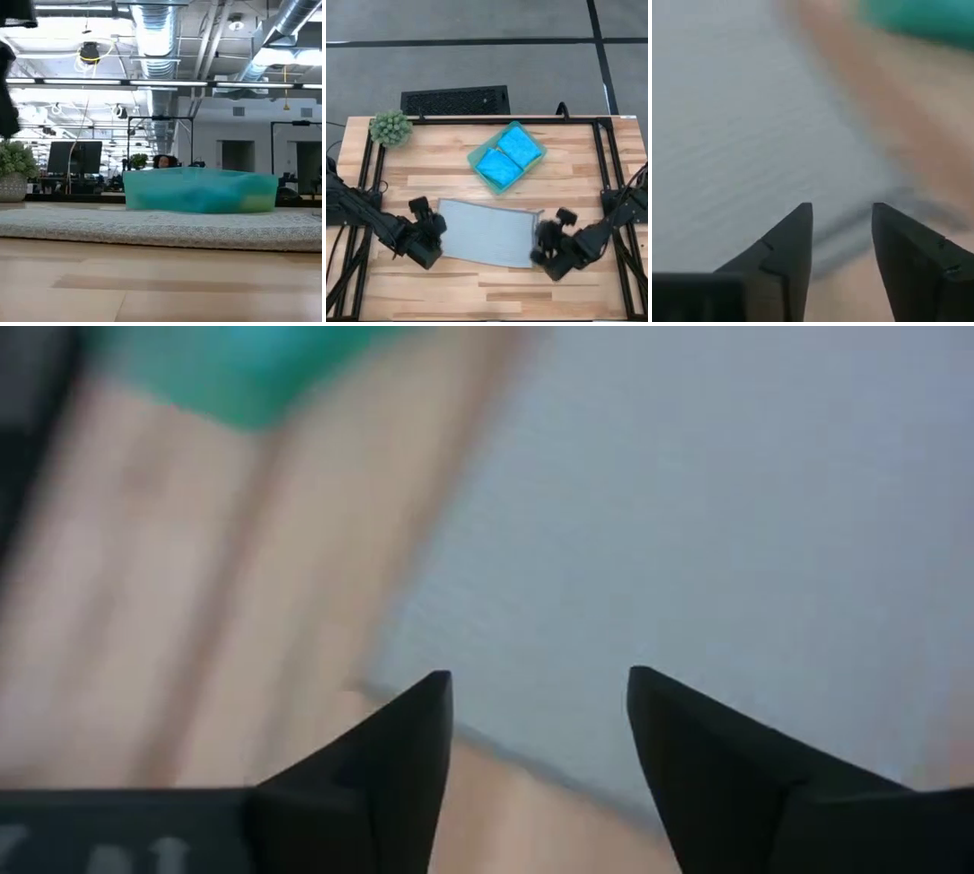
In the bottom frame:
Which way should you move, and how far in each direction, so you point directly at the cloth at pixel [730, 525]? Adjust 8.1 cm to the right and 2.0 cm up.
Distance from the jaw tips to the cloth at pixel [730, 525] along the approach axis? Looks like 9.1 cm.
